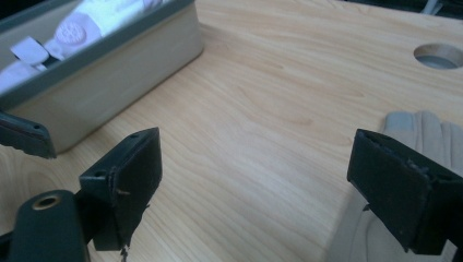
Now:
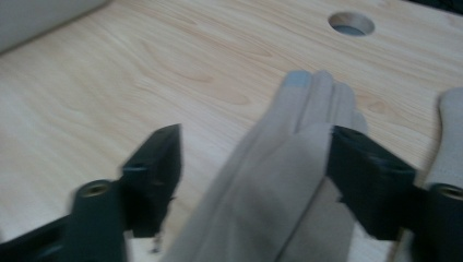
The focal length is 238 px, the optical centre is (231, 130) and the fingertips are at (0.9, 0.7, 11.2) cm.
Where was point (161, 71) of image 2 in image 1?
[263, 115]
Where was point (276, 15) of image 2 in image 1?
[359, 54]
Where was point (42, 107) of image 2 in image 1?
[171, 151]
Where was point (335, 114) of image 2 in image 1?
[451, 156]
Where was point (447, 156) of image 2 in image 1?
out of view
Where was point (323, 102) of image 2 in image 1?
[437, 144]
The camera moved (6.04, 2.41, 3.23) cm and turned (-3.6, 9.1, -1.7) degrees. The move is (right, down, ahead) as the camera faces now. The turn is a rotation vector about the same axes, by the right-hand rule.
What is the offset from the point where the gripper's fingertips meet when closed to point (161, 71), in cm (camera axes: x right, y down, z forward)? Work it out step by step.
In image 1: (263, 115)
Lens distortion: small
Corrected for the turn = (263, 115) rotated by (3.6, -9.1, 1.7) degrees = (226, 100)
Parallax in x = 226 - 161 = 65 px
Pixels from centre = 226 - 231 = -5 px
Depth = (focal length × move right - pixels from centre × move ahead) / parallax = (238 × 6.04 - (-5) × 3.23) / 65 = (1437.52 - (-16.15)) / 65 = 1453.67 / 65 = 22.4 cm
Right of the camera = (x - centre x) × depth / focal length = (161 - 231) × 22.4 / 238 = -6.6 cm
Down from the camera = (y - centre y) × depth / focal length = (71 - 130) × 22.4 / 238 = -5.6 cm
Offset = (right, down, depth) - fingertips = (-6.6, -5.6, 22.4) - (0.9, 0.7, 11.2) = (-7.5, -6.3, 11.2) cm
If I closed now, would that point be between the fingertips? no
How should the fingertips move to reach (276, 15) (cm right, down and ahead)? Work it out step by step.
In image 1: (359, 54)
Lens distortion: small
Corrected for the turn = (359, 54) rotated by (3.6, -9.1, 1.7) degrees = (318, 46)
Parallax in x = 318 - 276 = 42 px
Pixels from centre = 318 - 231 = 87 px
Depth = (focal length × move right - pixels from centre × move ahead) / parallax = (238 × 6.04 - 87 × 3.23) / 42 = (1437.52 - 281.01) / 42 = 1156.51 / 42 = 27.5 cm
Right of the camera = (x - centre x) × depth / focal length = (276 - 231) × 27.5 / 238 = 5.2 cm
Down from the camera = (y - centre y) × depth / focal length = (15 - 130) × 27.5 / 238 = -13.3 cm
Offset = (right, down, depth) - fingertips = (5.2, -13.3, 27.5) - (0.9, 0.7, 11.2) = (4.3, -14.0, 16.3) cm
If I closed now, would that point be between the fingertips? no
